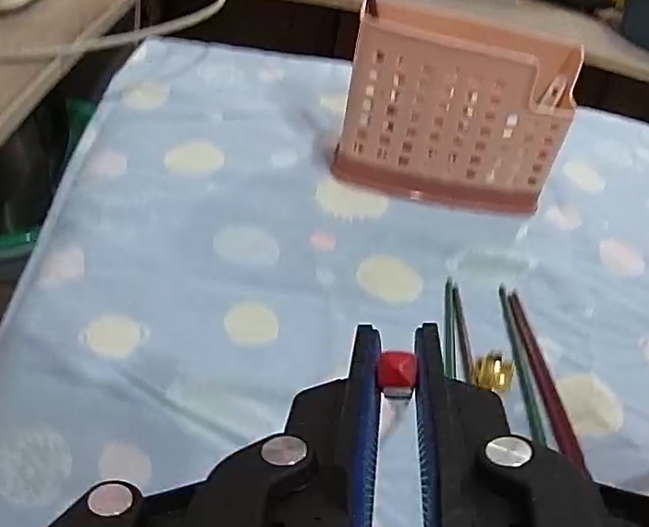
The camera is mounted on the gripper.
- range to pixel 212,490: 7 centimeters
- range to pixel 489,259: 43 centimeters
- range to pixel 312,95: 57 centimeters
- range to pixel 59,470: 27 centimeters
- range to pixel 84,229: 39 centimeters
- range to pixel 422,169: 45 centimeters
